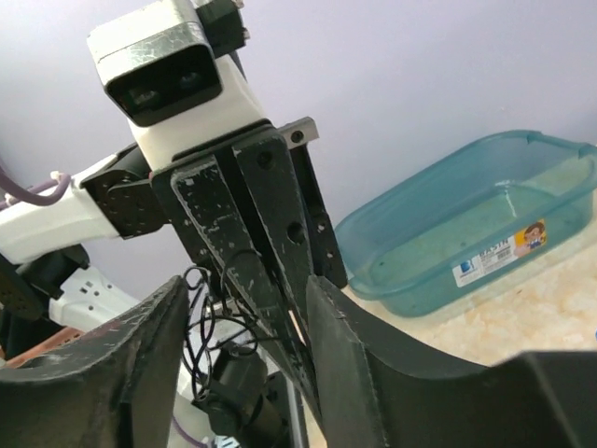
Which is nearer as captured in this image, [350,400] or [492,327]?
[350,400]

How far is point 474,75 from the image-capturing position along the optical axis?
678mm

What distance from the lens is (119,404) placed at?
6.7 centimetres

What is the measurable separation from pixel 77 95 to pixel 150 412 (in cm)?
64.6

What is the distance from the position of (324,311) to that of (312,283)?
0.079 feet

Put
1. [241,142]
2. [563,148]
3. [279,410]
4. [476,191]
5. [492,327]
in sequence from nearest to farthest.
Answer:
[241,142] → [492,327] → [279,410] → [563,148] → [476,191]

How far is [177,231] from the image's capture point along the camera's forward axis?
186 millimetres

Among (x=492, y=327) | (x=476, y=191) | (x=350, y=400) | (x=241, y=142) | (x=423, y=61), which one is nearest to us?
(x=350, y=400)

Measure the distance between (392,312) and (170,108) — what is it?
49.5 cm

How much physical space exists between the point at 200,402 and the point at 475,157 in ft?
1.928

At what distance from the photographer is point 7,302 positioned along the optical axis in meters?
0.415

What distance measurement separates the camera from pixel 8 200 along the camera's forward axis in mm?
378

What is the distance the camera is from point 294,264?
17.2 centimetres

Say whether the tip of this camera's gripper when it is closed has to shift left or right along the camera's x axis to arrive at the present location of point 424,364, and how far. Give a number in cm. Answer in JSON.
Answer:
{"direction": "right", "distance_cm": 3.9}

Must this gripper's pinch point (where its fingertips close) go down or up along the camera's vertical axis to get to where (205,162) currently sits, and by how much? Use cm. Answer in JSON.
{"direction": "up", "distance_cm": 4.7}

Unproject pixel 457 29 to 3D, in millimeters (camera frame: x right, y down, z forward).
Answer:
(244, -301, 647)

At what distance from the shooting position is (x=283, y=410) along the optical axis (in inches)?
21.68

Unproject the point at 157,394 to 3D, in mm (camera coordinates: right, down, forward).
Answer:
(-34, 41, 93)

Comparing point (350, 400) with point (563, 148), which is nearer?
point (350, 400)

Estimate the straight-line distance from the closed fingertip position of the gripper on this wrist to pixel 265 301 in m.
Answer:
0.025

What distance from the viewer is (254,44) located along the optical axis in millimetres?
618

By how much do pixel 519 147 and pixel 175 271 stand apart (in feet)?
2.073

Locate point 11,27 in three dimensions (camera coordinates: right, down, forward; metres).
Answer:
(-0.420, -0.288, 0.549)

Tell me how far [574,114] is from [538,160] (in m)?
0.145

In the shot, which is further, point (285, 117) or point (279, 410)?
point (285, 117)

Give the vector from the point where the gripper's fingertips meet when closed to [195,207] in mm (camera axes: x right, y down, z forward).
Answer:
(-26, -28, 20)

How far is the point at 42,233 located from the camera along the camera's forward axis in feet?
1.187
